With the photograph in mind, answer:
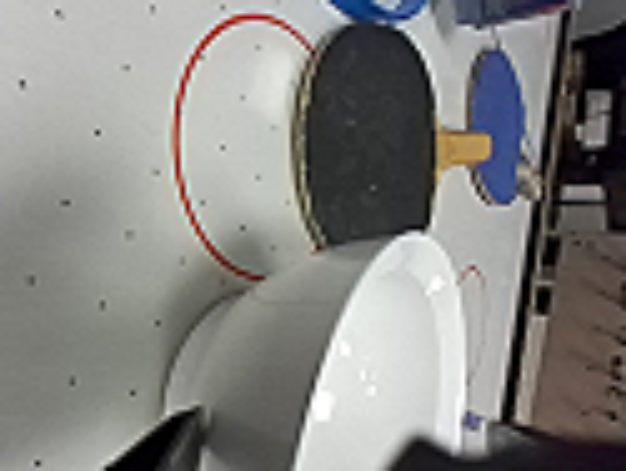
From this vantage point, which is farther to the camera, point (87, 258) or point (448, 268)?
point (448, 268)

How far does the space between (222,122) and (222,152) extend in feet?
0.04

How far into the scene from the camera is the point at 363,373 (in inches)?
8.08

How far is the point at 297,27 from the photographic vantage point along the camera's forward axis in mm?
226

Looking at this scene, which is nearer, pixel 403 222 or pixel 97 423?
pixel 97 423

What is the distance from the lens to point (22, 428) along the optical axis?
0.13 m

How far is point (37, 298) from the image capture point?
132mm

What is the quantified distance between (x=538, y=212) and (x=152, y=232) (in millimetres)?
629

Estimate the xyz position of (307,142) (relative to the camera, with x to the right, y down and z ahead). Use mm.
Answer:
(-3, -46, 226)

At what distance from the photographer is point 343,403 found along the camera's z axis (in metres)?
0.20

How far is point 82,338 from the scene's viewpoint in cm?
14.4

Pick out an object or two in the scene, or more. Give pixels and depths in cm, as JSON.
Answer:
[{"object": "black paddle", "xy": [368, 132], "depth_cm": 27.1}, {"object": "white dish", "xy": [353, 363], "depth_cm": 20.4}]

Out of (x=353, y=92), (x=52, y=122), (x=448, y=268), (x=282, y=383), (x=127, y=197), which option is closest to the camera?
(x=282, y=383)

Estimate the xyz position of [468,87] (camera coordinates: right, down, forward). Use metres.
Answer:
(0.138, -0.132, 0.421)

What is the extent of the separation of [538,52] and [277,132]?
22.69 inches

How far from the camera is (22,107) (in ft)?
0.41

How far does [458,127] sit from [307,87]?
223mm

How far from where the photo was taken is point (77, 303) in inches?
5.60
